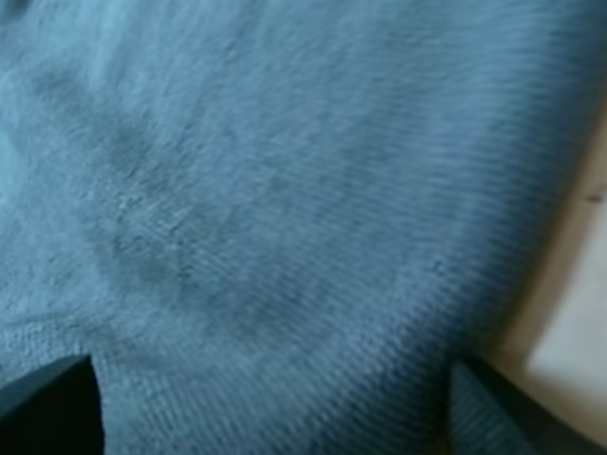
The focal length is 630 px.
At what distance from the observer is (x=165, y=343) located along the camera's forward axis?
0.555 feet

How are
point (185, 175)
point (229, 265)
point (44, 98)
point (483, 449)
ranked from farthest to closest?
point (44, 98) → point (185, 175) → point (229, 265) → point (483, 449)

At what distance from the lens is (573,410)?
10.3 centimetres

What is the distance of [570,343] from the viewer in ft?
0.35

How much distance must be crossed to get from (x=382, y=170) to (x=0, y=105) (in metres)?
0.25

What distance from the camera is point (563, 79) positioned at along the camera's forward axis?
0.11 m

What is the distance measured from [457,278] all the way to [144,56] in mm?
167

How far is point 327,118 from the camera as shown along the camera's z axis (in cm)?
15.7

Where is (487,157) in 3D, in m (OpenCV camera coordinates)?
(0.035, -0.014, 0.119)

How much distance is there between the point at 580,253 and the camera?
10.8 cm

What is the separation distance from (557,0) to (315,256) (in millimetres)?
75

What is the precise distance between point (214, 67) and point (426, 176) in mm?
97

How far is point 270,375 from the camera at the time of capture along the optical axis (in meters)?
0.14

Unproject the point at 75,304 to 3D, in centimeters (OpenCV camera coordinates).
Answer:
(-7.3, 2.5, 21.0)

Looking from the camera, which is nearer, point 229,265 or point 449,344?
point 449,344

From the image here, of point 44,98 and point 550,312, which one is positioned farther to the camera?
point 44,98

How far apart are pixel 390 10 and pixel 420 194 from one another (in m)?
0.05

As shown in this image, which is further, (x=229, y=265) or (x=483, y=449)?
(x=229, y=265)

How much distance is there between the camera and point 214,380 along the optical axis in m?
0.15

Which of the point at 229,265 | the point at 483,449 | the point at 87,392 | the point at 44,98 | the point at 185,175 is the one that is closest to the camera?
the point at 483,449

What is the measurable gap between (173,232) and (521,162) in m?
0.11

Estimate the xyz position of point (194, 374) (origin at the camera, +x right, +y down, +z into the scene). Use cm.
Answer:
(-2.6, 3.5, 15.6)

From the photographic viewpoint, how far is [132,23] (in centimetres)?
25.3
